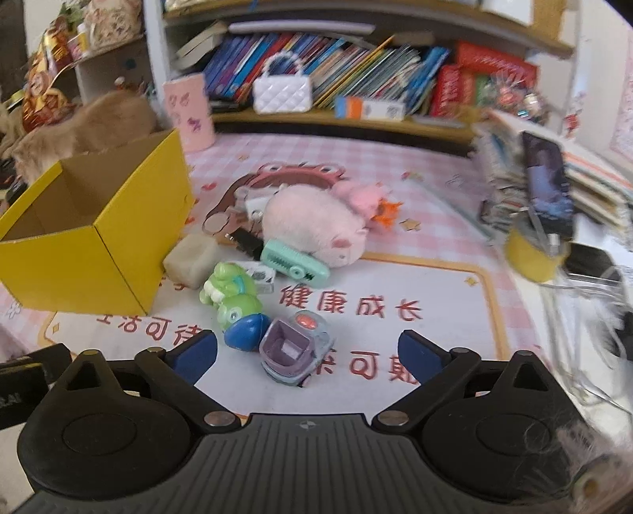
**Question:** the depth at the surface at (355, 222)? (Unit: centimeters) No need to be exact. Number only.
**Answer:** 28

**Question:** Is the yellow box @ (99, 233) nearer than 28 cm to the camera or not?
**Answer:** Yes

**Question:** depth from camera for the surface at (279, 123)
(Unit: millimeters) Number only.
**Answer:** 629

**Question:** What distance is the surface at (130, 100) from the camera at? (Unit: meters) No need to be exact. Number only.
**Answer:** 0.55

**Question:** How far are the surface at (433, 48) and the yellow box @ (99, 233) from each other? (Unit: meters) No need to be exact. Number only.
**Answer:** 0.70

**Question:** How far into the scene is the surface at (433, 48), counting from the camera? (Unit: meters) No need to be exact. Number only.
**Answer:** 0.48

